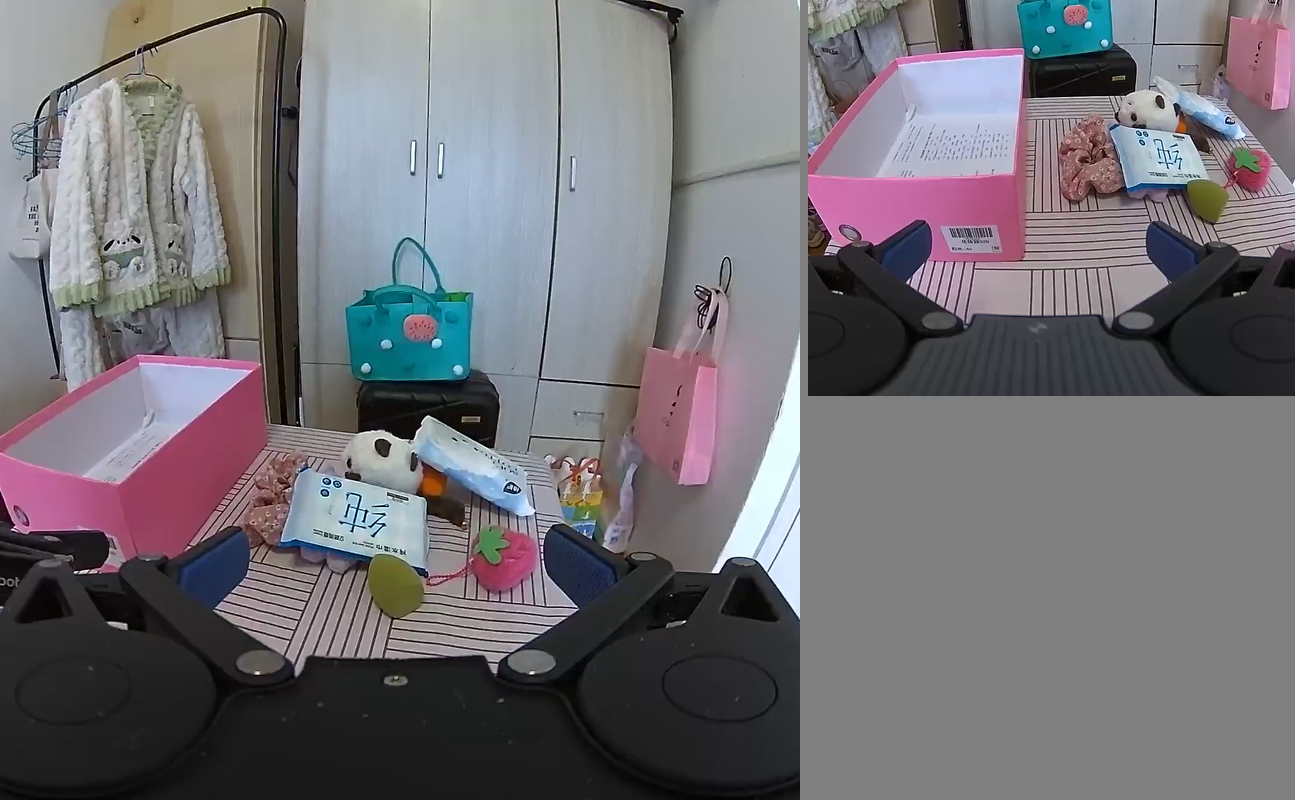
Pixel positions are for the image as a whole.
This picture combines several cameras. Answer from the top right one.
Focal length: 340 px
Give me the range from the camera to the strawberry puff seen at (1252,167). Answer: 36 cm
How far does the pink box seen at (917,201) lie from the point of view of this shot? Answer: 26 cm
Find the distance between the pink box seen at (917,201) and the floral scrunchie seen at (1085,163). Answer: 20 cm
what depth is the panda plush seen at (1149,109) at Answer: 40 cm
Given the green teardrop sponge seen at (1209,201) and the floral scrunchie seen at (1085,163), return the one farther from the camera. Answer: the floral scrunchie
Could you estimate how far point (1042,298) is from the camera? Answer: 29 cm
